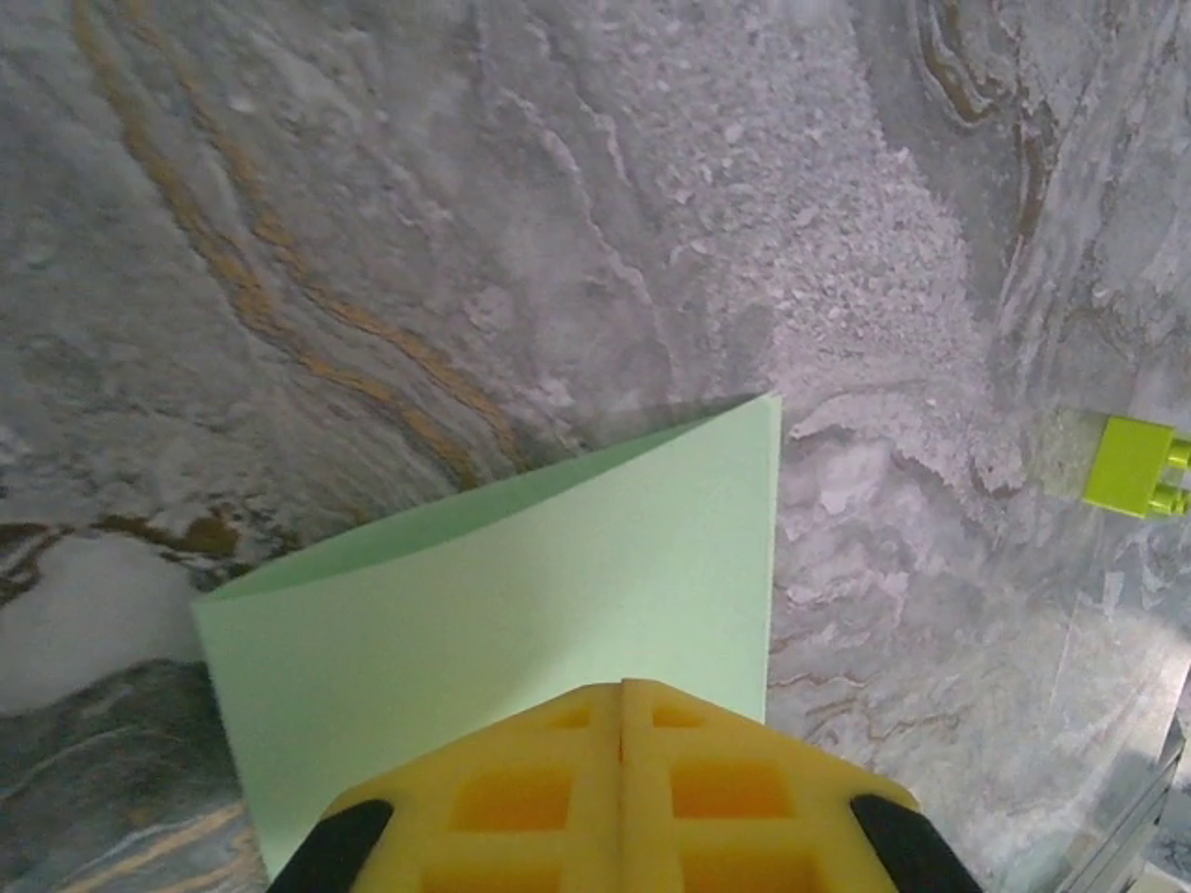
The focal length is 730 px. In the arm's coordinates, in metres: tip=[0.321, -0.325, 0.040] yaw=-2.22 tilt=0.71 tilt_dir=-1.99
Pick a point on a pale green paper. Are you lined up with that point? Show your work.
Pale green paper: at (618, 562)
Spot straight below the gripper: (524, 651)
Offset right in the image ≈ 0.018 m
Offset up in the image ≈ 0.009 m
Image right, in the arm's axes = (cos(yaw), sin(yaw)) = (cos(-2.22), sin(-2.22)) = (-0.605, -0.797)
Image up, in the arm's axes = (-sin(yaw), cos(yaw)) = (0.797, -0.605)
Move = offset right × image right + offset up × image up = 0.018 × (-0.605, -0.797) + 0.009 × (0.797, -0.605) = (-0.004, -0.020) m
New position = tip + move = (0.321, -0.325) + (-0.004, -0.020) = (0.317, -0.345) m
Length of the move = √((-0.004)² + (-0.020)²) = 0.02040 m
Lined up (within 0.02 m)? 0.02040 ≥ 0.02, so no
